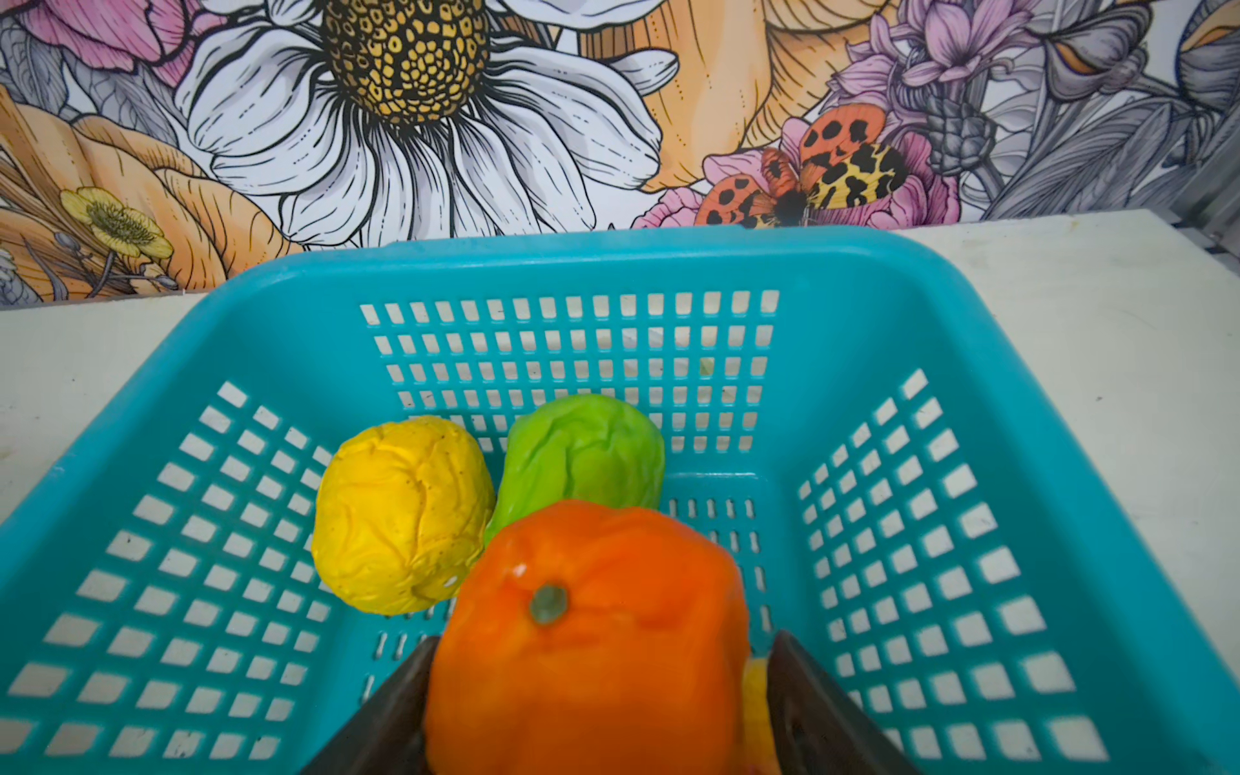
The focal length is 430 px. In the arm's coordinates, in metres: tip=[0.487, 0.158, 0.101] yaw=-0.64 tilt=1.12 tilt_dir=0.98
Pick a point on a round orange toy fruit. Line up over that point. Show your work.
Round orange toy fruit: at (591, 655)
Going straight down, the gripper lands at: (602, 659)
Error right in the picture ≈ 0.001 m
Error up in the picture ≈ -0.004 m
Picture right, in the arm's axes = (cos(yaw), sin(yaw)) = (cos(-0.64), sin(-0.64)) = (0.802, -0.597)
Picture up, in the arm's axes = (-sin(yaw), cos(yaw)) = (0.597, 0.802)
Move = error right × picture right + error up × picture up = 0.001 × (0.802, -0.597) + (-0.004) × (0.597, 0.802) = (-0.002, -0.004) m
Target = tip + move = (0.487, 0.158) + (-0.002, -0.004) = (0.485, 0.154) m
Length of the move = √((-0.002)² + (-0.004)²) = 0.004 m
Already lined up (within 0.02 m)? 0.004 < 0.02, so yes
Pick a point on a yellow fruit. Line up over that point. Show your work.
Yellow fruit: at (407, 491)
Going straight down, the gripper lands at: (602, 659)
Error right in the picture ≈ -0.071 m
Error up in the picture ≈ 0.054 m
Picture right, in the arm's axes = (cos(yaw), sin(yaw)) = (cos(-0.64), sin(-0.64)) = (0.802, -0.597)
Picture up, in the arm's axes = (-sin(yaw), cos(yaw)) = (0.597, 0.802)
Move = error right × picture right + error up × picture up = -0.071 × (0.802, -0.597) + 0.054 × (0.597, 0.802) = (-0.025, 0.086) m
Target = tip + move = (0.487, 0.158) + (-0.025, 0.086) = (0.462, 0.244) m
Length of the move = √((-0.025)² + 0.086²) = 0.090 m
Already lined up (within 0.02 m)? 0.090 ≥ 0.02, so no
